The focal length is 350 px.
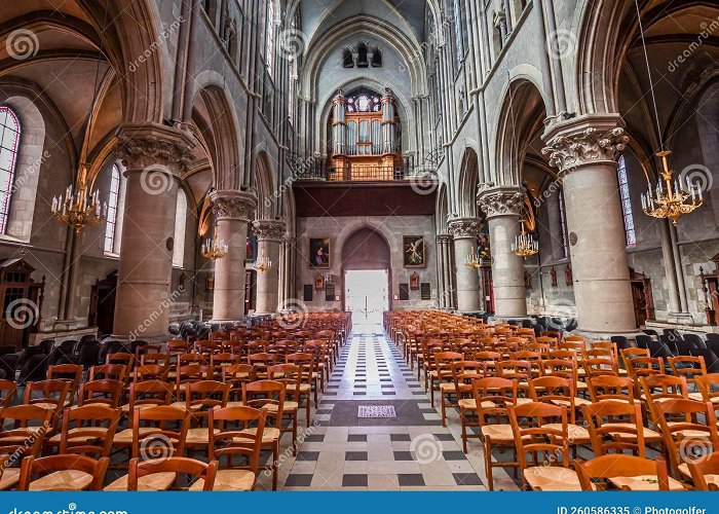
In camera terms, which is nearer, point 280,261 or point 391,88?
point 280,261

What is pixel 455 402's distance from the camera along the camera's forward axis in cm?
611

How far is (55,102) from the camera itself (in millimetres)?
13633

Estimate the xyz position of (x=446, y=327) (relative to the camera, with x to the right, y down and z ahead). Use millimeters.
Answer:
(2660, 2156, 10828)

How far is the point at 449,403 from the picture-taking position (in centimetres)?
576

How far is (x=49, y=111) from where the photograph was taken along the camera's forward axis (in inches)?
531

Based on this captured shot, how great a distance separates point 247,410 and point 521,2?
1421 centimetres

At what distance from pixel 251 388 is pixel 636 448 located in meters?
3.68

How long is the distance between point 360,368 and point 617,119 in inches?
328

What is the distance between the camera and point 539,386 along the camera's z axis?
380 cm

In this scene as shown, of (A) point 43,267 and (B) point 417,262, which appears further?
(B) point 417,262

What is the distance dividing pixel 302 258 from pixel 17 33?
16926 millimetres

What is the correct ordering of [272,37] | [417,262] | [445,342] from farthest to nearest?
[417,262], [272,37], [445,342]

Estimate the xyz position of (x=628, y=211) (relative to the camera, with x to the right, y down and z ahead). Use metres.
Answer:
(12.59, -2.14, 16.56)

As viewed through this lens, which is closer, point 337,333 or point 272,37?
point 337,333

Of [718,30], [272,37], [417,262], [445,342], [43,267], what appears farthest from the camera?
[417,262]

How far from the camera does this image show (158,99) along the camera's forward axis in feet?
26.9

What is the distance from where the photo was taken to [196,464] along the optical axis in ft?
6.61

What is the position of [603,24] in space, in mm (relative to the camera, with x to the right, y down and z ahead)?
(5330, -5083, 7719)

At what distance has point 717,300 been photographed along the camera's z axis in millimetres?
12555

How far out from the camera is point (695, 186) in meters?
13.1

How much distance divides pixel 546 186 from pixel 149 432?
83.9ft

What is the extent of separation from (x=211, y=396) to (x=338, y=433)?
243 cm
